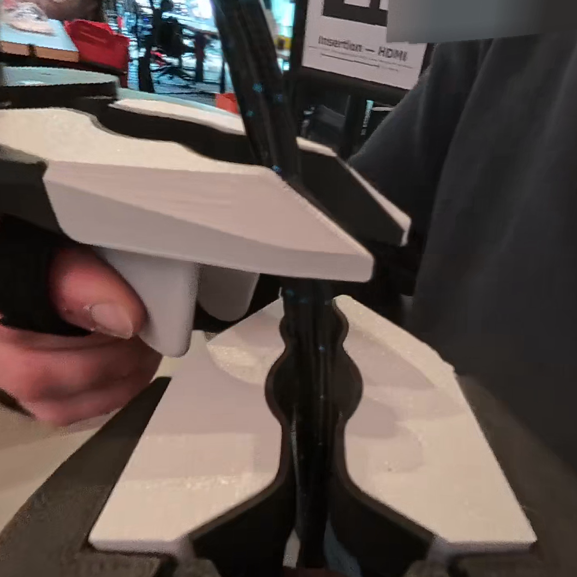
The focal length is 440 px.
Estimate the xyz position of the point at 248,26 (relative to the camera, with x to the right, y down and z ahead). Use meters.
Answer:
(-0.006, -0.043, 0.080)

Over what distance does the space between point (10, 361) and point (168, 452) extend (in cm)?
9.5

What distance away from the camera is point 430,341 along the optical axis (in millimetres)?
317

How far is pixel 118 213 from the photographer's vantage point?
0.296 feet

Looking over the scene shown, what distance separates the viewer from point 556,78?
285 mm

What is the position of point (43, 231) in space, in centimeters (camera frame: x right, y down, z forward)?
(-6.1, -1.3, 11.7)

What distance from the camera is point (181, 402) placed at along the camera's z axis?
0.09 m

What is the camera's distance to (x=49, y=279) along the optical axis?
115 mm

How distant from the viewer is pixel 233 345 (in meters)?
0.10

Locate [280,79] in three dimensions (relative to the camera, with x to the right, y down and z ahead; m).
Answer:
(-0.001, -0.037, 0.086)

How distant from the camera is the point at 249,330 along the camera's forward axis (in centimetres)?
10.9

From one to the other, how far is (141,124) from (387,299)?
0.34 metres

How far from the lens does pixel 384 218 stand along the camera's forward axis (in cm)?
9.6

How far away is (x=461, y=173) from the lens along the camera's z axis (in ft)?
1.07
